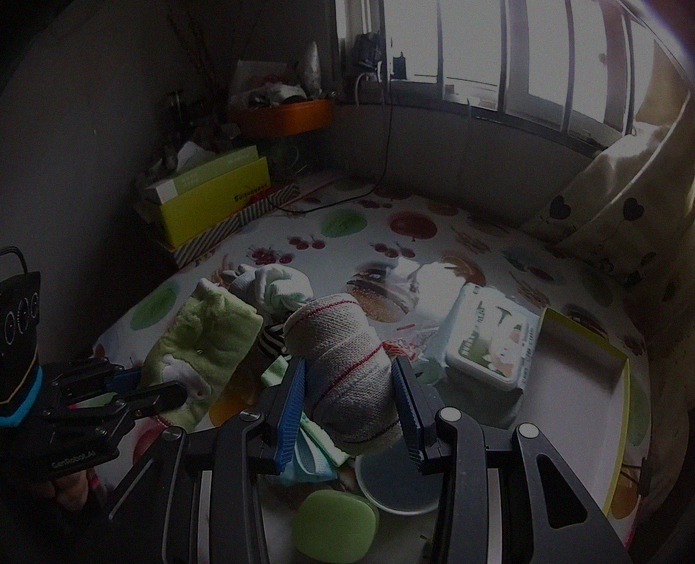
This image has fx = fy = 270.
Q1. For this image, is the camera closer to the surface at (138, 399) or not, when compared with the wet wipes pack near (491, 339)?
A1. yep

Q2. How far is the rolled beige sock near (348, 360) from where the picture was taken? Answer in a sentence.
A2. Relative to the camera, the rolled beige sock near (348, 360) sits at a depth of 4.5 inches.

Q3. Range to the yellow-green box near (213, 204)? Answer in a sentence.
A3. The yellow-green box near (213, 204) sits 18.9 inches from the camera.

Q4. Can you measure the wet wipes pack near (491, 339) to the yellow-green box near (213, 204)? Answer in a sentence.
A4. The wet wipes pack near (491, 339) and the yellow-green box near (213, 204) sit about 21.1 inches from each other.

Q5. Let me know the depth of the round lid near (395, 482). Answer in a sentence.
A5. Relative to the camera, the round lid near (395, 482) sits at a depth of 5.2 inches.

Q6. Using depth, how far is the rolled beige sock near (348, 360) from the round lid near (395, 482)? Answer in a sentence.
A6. Measured point to point, the rolled beige sock near (348, 360) and the round lid near (395, 482) are 3.7 inches apart.

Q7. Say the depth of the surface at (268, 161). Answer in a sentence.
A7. The camera sees the surface at (268, 161) at a depth of 23.1 inches.

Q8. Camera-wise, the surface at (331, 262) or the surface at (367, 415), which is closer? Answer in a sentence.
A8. Of the surface at (331, 262) and the surface at (367, 415), nearest the camera position is the surface at (367, 415).

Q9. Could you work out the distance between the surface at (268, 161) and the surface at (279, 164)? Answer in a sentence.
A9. The surface at (268, 161) and the surface at (279, 164) are 1.4 inches apart.

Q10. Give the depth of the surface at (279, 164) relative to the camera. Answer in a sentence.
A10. In camera coordinates, the surface at (279, 164) has a depth of 24.2 inches.

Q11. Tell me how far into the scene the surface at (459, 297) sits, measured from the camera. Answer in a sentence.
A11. Looking through the camera, the surface at (459, 297) is about 9.9 inches away.

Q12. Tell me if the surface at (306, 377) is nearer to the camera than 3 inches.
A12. nope

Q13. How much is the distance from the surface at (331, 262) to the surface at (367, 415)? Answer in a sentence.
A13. The distance of the surface at (331, 262) from the surface at (367, 415) is about 11.7 inches.

